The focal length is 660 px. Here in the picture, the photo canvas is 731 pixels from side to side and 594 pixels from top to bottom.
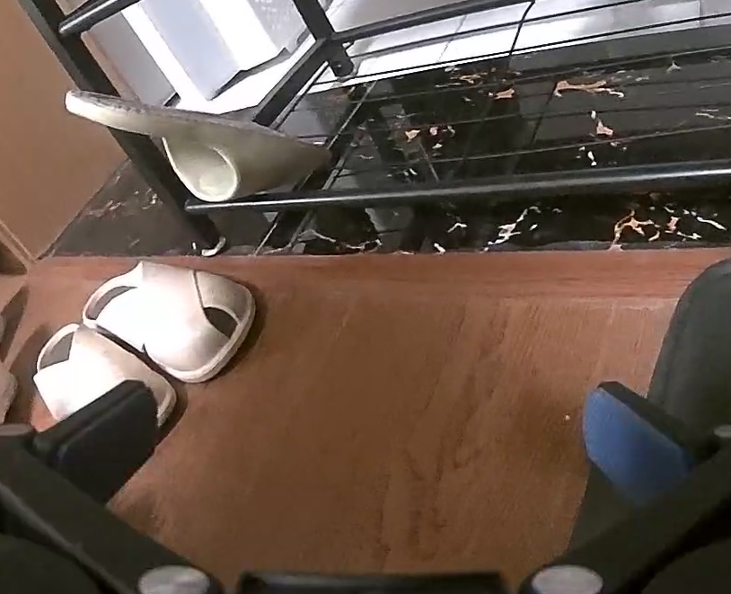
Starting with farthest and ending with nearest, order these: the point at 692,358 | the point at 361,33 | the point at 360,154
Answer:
the point at 361,33
the point at 360,154
the point at 692,358

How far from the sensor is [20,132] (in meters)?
0.81

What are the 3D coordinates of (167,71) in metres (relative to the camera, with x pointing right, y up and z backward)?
(-0.307, 0.342, -0.960)

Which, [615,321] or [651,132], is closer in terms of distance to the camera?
[615,321]

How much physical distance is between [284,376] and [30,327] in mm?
423

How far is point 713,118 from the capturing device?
0.44 meters

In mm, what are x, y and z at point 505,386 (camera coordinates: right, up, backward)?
(79, -52, -375)

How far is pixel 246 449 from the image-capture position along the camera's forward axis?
1.428ft

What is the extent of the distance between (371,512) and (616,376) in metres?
0.15

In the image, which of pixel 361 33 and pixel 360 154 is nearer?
pixel 360 154

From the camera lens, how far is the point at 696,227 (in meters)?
0.38

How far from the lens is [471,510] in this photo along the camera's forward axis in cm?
33.1

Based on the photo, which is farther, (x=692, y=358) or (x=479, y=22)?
(x=479, y=22)

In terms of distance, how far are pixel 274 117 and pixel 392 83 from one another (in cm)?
13.8

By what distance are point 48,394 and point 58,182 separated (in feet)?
1.51

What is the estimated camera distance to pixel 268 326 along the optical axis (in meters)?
0.52

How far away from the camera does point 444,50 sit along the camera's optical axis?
713 mm

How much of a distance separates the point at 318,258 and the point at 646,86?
30.8cm

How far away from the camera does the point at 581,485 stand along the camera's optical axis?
0.31 meters

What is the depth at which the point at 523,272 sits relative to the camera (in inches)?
16.92

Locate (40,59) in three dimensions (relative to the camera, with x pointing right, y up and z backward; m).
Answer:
(-0.458, 0.322, -0.819)

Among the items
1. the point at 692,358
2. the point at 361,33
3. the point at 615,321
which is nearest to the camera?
the point at 692,358

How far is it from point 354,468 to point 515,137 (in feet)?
1.01
